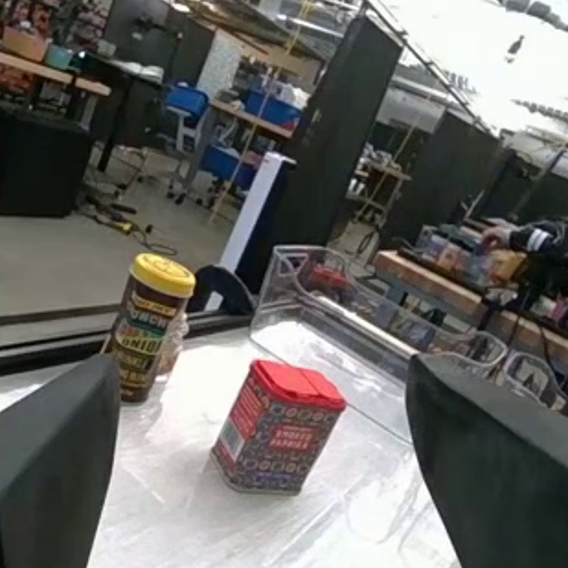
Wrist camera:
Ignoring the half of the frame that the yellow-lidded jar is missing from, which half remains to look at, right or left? left
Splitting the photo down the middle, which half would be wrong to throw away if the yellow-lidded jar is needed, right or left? left
